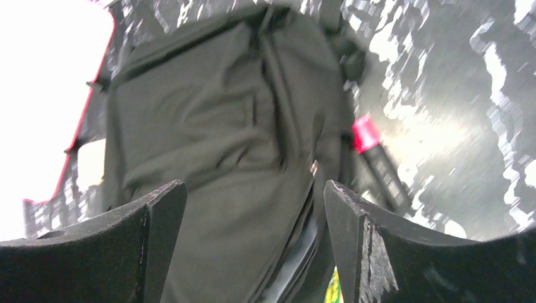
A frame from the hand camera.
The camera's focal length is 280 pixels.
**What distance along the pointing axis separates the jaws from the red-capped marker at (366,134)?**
0.130 metres

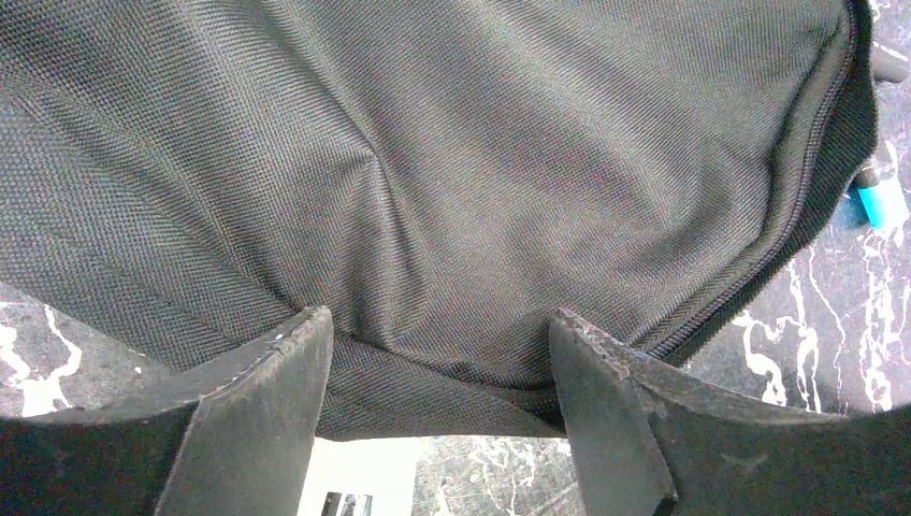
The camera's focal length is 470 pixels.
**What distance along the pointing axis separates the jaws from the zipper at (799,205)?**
0.058 metres

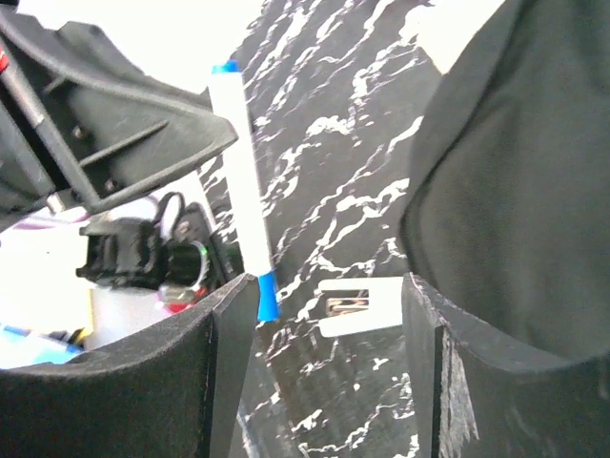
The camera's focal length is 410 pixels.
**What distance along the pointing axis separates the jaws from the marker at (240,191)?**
0.074 metres

